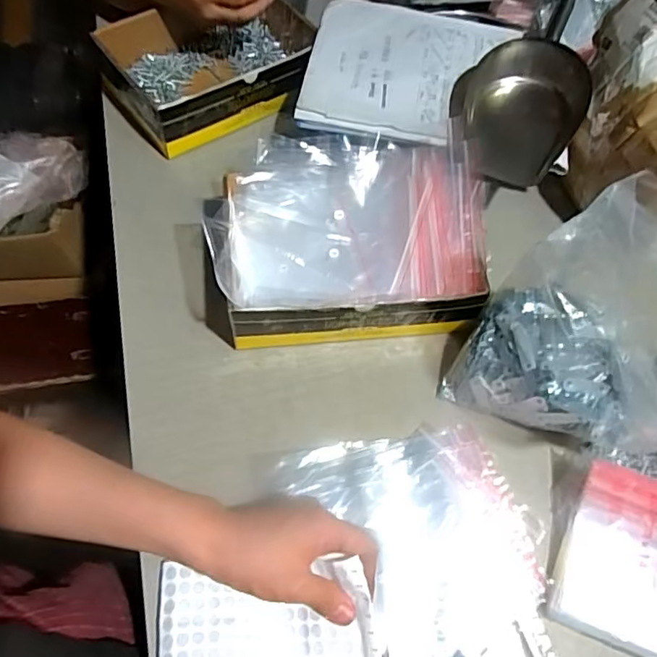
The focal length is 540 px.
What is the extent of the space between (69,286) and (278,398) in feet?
2.381

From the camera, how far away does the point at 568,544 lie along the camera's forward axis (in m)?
0.469

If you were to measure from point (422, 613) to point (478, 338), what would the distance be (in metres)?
0.246

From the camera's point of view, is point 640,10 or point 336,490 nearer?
point 336,490

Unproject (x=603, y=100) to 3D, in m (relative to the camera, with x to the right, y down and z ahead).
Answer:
(0.294, -0.244, 0.583)

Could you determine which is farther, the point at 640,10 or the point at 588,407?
the point at 640,10

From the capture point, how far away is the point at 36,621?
0.450 meters

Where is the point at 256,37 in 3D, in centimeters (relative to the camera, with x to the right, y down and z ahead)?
(-10.2, -41.2, 77.2)

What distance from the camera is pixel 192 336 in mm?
557

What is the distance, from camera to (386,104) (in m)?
0.636

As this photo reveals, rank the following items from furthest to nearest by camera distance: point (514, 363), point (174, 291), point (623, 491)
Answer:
1. point (174, 291)
2. point (514, 363)
3. point (623, 491)

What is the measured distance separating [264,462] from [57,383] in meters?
0.489

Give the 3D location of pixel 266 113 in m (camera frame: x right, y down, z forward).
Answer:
(-0.082, -0.284, 0.718)

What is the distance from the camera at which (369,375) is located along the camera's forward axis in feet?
1.816

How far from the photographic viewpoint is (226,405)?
0.525 metres

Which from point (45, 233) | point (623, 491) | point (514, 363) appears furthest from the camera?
point (45, 233)

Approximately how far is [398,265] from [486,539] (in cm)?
26.4

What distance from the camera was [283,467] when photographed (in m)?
0.499

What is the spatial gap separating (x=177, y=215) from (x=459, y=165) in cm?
32.3

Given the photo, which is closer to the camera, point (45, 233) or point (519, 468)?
point (519, 468)

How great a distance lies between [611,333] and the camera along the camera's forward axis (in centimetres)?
50.6

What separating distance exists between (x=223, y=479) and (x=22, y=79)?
3.462 feet

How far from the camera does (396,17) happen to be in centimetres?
69.3
